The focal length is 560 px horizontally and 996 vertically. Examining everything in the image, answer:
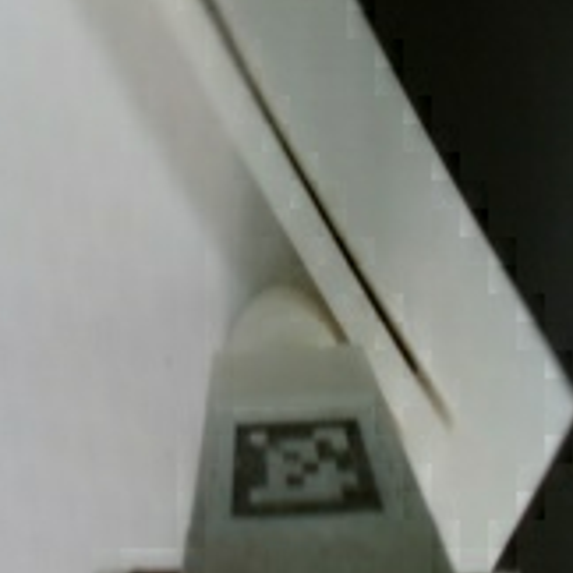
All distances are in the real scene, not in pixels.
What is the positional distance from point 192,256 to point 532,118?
0.09 m

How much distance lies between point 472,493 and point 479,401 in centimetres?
1.2

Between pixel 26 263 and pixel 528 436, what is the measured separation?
0.12 metres

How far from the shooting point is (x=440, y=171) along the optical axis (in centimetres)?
11.9

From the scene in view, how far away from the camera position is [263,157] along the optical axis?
0.380 feet

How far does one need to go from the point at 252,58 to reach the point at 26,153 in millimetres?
63

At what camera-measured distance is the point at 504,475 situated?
125 millimetres

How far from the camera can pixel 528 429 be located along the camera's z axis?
12.4cm

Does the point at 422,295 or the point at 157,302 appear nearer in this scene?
the point at 422,295

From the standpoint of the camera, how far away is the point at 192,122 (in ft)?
0.46

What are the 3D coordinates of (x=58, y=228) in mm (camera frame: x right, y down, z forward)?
(-58, -8, 140)

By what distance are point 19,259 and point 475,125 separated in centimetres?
11.8

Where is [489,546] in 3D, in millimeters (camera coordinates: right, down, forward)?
(45, 33, 126)

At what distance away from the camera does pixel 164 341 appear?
0.475 ft

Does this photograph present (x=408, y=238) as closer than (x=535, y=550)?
Yes

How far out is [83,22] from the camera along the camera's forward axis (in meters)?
0.14

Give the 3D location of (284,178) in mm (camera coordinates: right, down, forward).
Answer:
(0, -13, 116)

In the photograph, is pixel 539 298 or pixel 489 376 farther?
pixel 539 298

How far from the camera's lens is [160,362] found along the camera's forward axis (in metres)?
0.14

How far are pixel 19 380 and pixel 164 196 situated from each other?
47 mm

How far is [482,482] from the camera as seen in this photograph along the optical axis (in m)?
0.12
